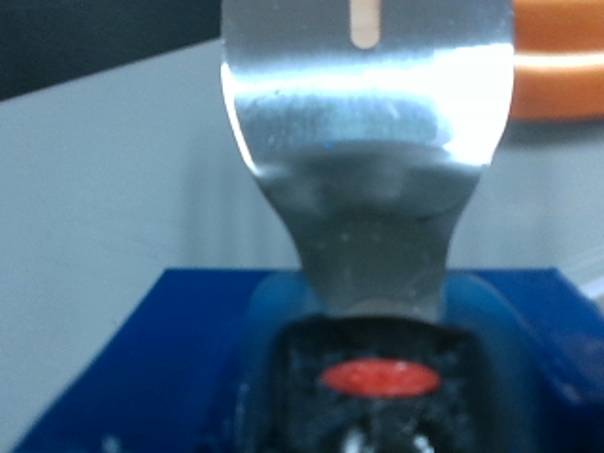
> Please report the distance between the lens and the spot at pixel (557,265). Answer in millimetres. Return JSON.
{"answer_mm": 190}
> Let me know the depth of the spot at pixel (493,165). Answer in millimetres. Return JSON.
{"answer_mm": 217}
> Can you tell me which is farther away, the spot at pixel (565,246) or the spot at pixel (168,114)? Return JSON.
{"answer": "spot at pixel (168,114)"}
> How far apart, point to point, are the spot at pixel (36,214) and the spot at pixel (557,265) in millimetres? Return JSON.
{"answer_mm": 186}
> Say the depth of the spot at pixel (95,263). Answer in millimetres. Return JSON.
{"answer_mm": 201}
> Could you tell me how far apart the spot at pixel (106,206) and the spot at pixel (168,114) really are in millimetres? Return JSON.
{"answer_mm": 53}
